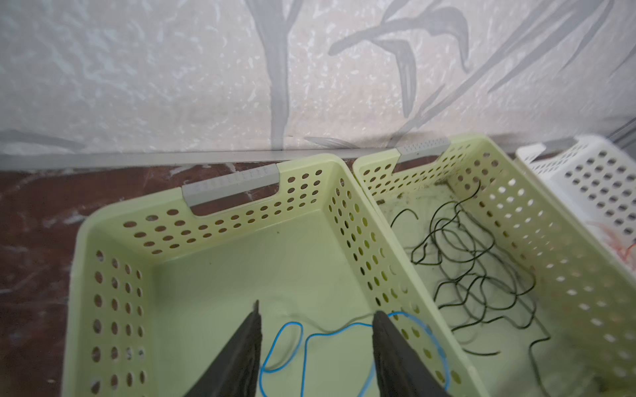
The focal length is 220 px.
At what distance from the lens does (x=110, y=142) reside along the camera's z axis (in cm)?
28.6

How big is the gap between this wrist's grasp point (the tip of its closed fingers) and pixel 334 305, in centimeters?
13.9

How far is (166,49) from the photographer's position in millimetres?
221

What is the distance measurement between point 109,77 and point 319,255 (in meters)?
0.280

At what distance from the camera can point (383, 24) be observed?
0.248 meters

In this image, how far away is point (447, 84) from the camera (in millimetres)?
331

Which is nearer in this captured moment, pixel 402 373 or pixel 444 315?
pixel 402 373

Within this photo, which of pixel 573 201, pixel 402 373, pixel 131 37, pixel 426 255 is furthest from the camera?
pixel 573 201

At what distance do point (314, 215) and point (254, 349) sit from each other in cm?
19.1

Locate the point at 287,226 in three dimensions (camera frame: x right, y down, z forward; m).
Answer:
(-0.034, 0.032, 0.260)

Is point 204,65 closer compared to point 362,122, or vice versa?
point 204,65

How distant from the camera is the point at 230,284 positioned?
8.62 inches

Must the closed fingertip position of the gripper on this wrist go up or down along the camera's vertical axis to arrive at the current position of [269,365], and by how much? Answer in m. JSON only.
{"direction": "down", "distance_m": 0.085}

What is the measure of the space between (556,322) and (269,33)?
444mm

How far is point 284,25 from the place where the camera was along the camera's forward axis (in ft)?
0.750

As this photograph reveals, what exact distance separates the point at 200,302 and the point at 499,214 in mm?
366

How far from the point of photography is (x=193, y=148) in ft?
1.048

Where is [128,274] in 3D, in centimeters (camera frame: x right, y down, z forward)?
(-15.2, 5.8, 17.9)

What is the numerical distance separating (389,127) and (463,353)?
12.05 inches

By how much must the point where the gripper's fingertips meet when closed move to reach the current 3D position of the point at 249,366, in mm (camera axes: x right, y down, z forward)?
(-25, 8, -13)

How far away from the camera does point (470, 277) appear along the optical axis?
0.270 metres

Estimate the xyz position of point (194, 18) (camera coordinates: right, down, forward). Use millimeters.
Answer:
(-115, -157, 208)

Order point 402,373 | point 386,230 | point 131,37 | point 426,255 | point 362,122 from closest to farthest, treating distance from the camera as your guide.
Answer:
point 402,373, point 386,230, point 131,37, point 426,255, point 362,122

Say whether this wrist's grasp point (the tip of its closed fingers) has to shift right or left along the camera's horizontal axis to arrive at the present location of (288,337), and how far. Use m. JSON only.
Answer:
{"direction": "left", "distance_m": 0.027}

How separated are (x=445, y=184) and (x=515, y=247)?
11.5 centimetres

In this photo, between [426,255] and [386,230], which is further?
[426,255]

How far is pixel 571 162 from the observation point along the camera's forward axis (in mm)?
370
